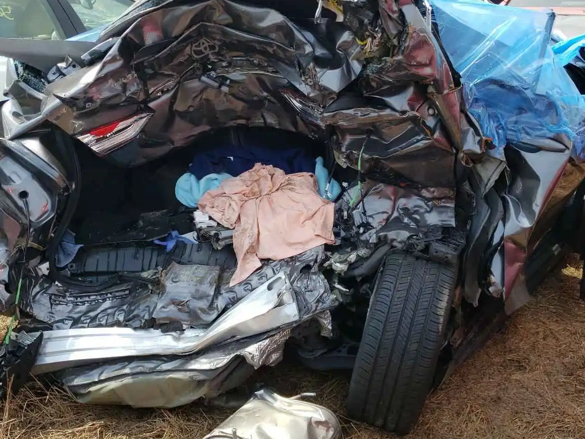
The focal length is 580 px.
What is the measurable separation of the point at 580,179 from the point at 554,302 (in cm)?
101

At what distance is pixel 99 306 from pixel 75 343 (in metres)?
0.23

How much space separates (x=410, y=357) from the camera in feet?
7.15

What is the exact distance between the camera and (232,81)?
9.10ft

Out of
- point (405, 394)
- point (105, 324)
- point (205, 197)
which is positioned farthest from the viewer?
point (205, 197)

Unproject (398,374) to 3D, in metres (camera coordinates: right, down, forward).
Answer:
(0.40, 0.59, 2.19)

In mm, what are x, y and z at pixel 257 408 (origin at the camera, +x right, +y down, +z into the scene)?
(-135, 738, 2252)

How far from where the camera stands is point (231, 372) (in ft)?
7.89

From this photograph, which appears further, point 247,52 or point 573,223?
point 573,223

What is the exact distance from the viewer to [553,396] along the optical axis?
8.44 feet

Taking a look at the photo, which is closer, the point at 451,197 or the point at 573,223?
the point at 451,197

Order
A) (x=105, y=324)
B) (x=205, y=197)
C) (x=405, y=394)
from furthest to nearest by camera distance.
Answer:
(x=205, y=197) > (x=105, y=324) > (x=405, y=394)

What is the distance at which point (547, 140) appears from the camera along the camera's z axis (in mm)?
2344

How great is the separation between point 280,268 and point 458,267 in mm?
818

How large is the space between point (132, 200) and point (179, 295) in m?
1.01

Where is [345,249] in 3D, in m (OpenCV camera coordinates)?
(0.25, 0.14, 2.70)

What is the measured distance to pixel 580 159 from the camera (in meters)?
2.53

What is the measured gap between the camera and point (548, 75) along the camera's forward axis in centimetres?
253

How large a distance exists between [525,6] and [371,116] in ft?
14.8

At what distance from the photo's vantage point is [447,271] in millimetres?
2281

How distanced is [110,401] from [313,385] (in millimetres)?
900

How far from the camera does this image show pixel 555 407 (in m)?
2.51
